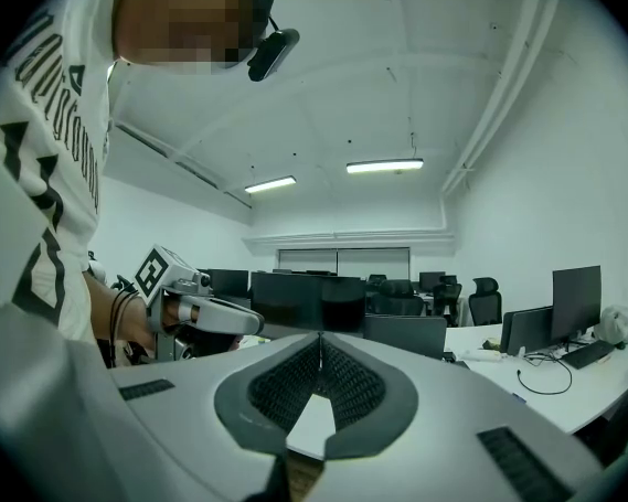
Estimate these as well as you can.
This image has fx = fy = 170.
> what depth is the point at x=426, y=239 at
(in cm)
329.5 centimeters
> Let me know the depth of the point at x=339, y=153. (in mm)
2925 millimeters
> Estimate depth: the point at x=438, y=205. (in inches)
118.9 inches
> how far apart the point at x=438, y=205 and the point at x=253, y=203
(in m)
5.071 meters
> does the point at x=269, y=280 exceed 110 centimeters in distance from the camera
No
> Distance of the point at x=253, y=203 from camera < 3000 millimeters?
No
